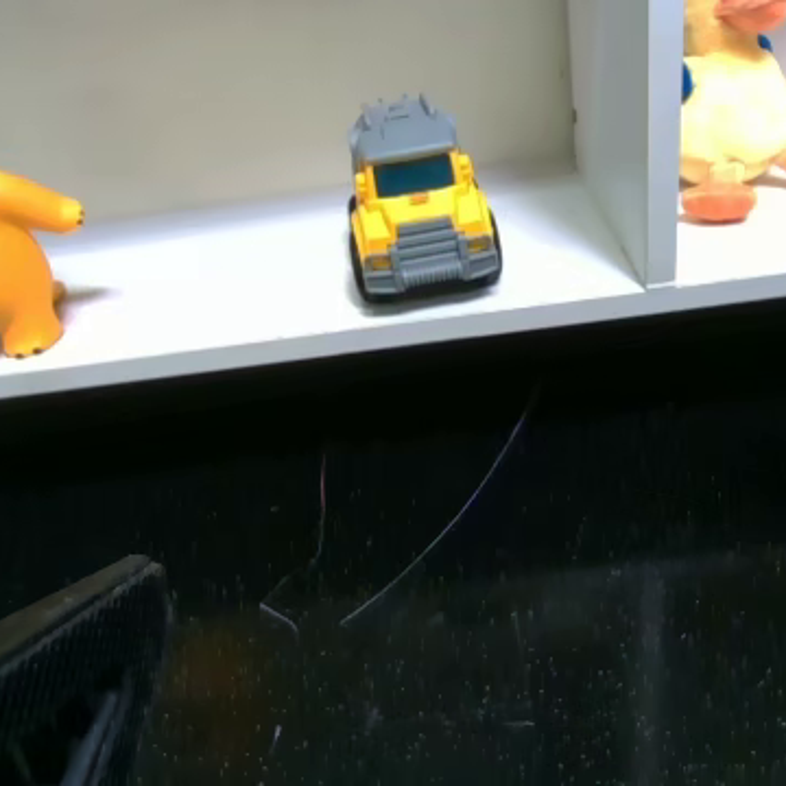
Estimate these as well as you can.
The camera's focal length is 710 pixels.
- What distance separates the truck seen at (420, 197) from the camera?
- 28.7 cm
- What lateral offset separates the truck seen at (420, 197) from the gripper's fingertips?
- left 3.2 cm
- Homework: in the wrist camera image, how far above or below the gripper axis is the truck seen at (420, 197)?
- up 1.8 cm
